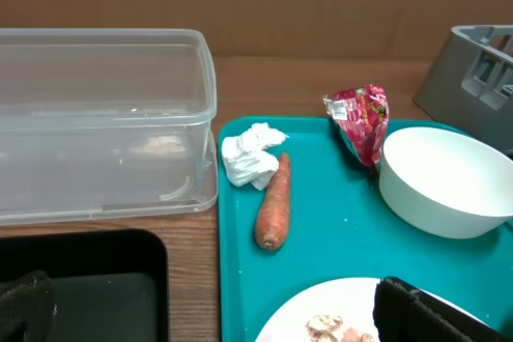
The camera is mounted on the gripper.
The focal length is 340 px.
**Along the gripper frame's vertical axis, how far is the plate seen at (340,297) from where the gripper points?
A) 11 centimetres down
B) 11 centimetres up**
A

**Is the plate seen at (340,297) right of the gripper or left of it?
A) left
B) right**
B

